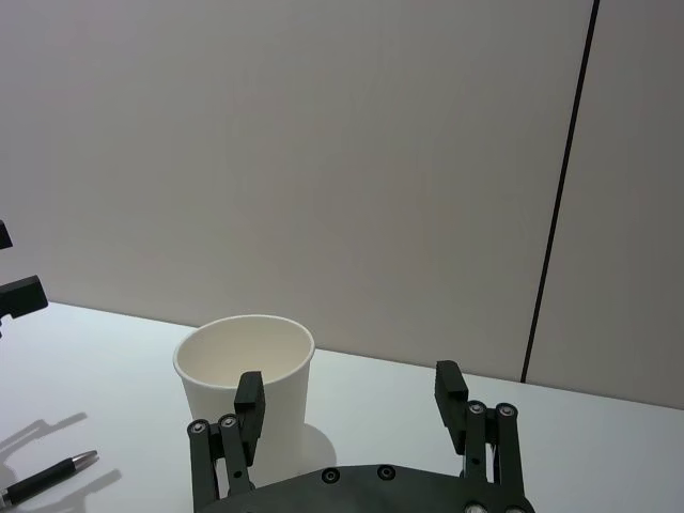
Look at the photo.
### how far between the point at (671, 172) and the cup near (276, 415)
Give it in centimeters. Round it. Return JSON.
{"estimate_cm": 35}

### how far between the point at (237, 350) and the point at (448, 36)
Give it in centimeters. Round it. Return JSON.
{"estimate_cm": 30}

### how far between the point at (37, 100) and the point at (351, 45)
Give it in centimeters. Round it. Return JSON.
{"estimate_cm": 37}

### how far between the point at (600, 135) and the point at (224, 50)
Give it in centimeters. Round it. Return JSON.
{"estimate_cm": 34}

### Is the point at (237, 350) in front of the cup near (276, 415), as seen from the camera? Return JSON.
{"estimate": false}

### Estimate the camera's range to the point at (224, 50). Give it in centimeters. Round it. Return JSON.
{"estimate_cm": 40}

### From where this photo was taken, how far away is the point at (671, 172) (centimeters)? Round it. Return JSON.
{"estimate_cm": 33}

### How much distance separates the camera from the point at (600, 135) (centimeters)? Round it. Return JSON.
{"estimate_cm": 34}

